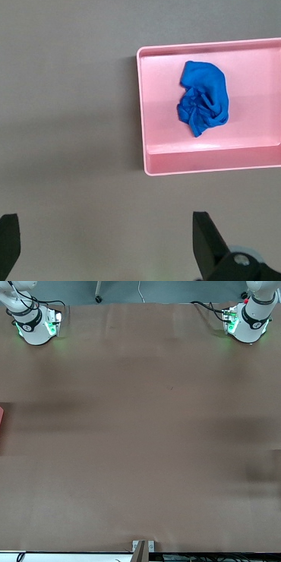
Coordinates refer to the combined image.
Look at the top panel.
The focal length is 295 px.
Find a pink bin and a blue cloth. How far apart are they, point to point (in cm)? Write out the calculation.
Pink bin: at (227, 159), depth ≈ 59.3 cm
Blue cloth: at (203, 96), depth ≈ 59.6 cm
Difference across the image ≈ 13.7 cm
Depth difference = 59.6 - 59.3 = 0.3 cm
Total distance = sqrt(difference across the image^2 + depth difference^2) = sqrt(13.7^2 + 0.3^2) = 13.7 cm
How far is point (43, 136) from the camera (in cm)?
64.6
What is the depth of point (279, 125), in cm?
63.4
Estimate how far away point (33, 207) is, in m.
0.68
